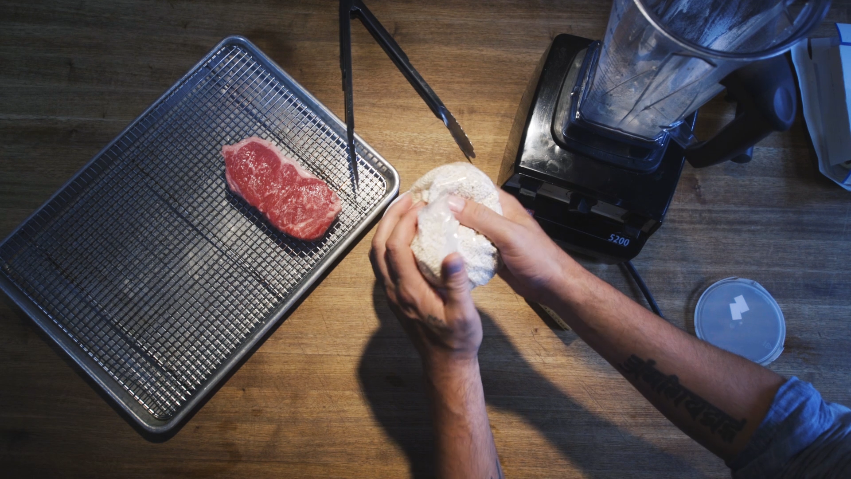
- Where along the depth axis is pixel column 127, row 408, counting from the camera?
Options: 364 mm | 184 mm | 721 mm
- 721 mm
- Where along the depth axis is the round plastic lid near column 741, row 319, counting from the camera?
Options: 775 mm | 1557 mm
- 775 mm
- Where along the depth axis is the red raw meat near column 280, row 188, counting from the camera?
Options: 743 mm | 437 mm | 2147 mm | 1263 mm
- 743 mm
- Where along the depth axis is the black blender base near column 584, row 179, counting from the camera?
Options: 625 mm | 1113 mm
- 625 mm
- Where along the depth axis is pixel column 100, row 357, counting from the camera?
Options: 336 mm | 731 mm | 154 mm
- 731 mm
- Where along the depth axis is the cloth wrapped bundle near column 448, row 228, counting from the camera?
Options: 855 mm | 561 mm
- 561 mm
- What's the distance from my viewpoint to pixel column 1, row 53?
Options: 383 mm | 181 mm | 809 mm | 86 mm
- 809 mm
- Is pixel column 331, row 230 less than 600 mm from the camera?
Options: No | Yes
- No
